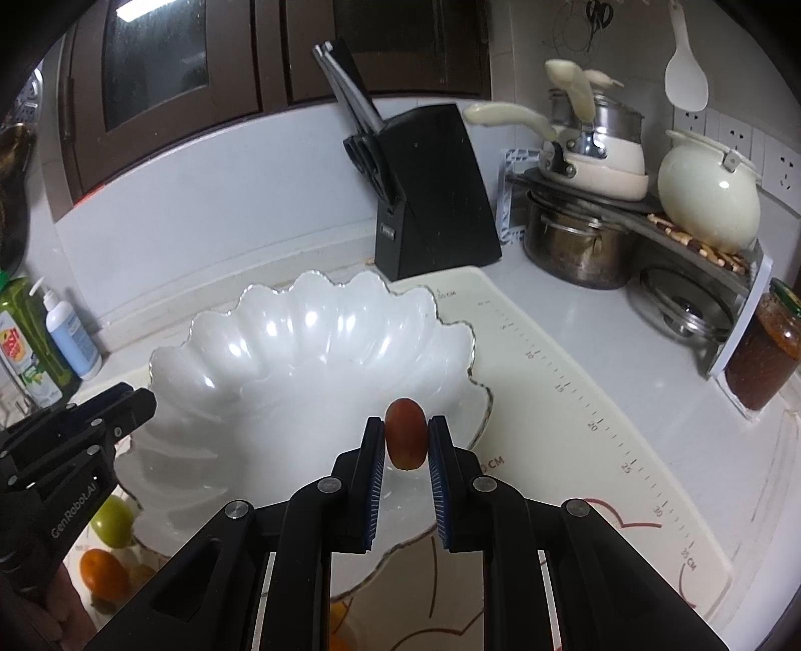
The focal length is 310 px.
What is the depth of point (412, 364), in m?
0.255
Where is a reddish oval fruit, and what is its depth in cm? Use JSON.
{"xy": [406, 433], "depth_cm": 11.7}
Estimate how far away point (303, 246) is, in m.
0.424
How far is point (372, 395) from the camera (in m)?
0.258
